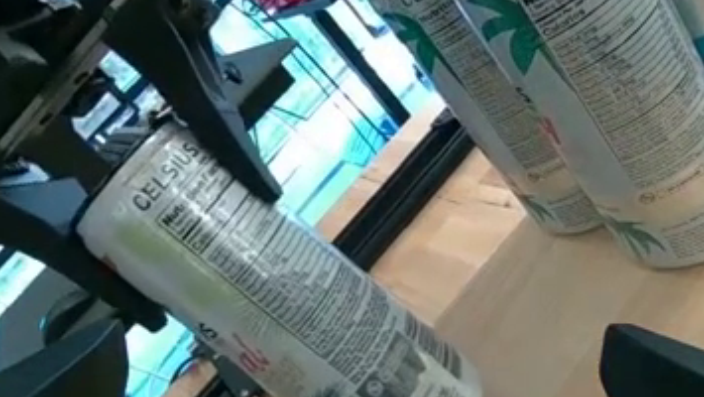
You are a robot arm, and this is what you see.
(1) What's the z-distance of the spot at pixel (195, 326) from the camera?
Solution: 222 mm
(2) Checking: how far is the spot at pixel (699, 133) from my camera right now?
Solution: 227 mm
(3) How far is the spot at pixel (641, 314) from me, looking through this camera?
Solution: 259 mm
